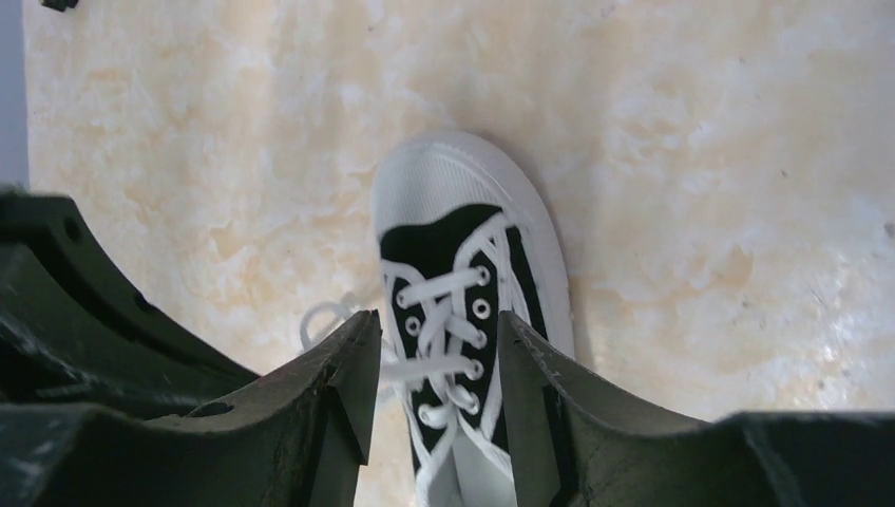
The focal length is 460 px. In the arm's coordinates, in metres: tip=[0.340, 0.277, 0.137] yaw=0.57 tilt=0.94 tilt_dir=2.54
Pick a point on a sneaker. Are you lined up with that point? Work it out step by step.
Sneaker: at (471, 254)
Going straight down, the gripper lands at: (511, 296)
Gap right in the picture ~ -0.020 m
Gap up in the picture ~ 0.020 m
Picture right, in the arm's axes = (cos(yaw), sin(yaw)) = (cos(0.57), sin(0.57)) = (0.842, 0.540)
Picture up, in the arm's axes = (-sin(yaw), cos(yaw)) = (-0.540, 0.842)
Move = gap right * picture right + gap up * picture up = -0.020 * (0.842, 0.540) + 0.020 * (-0.540, 0.842) = (-0.028, 0.006) m
New position = tip + move = (0.340, 0.277) + (-0.028, 0.006) = (0.312, 0.283) m
Length of the move = sqrt((-0.028)**2 + 0.006**2) = 0.029 m
Lined up (within 0.02 m)? 0.029 >= 0.02, so no
